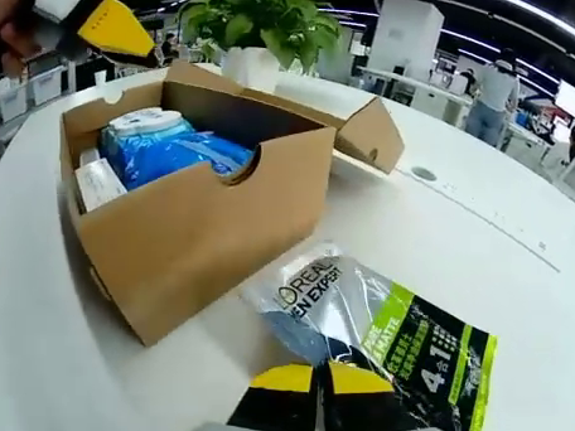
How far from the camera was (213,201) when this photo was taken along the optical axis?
117mm

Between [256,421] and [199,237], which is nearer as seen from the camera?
[256,421]

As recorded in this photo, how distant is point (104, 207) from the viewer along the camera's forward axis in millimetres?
77

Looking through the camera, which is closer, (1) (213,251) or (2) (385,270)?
(1) (213,251)

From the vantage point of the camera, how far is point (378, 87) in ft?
11.760

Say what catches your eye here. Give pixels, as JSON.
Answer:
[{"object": "white worktop", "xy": [561, 328]}]

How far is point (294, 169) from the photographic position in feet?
0.493

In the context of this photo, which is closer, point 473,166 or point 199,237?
point 199,237

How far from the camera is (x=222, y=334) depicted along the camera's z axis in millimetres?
138

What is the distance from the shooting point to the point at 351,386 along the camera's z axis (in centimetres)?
7.5

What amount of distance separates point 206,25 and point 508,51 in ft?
8.634

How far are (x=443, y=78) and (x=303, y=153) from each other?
18.054 feet

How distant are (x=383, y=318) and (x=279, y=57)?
534 millimetres

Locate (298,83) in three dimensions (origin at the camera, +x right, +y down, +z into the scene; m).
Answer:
(0.026, -0.465, 0.855)

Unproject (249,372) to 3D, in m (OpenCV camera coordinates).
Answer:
(-0.022, 0.081, 0.121)

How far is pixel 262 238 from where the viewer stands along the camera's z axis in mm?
161

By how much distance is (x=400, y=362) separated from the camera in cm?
12.3

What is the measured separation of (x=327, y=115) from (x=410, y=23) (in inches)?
213.74
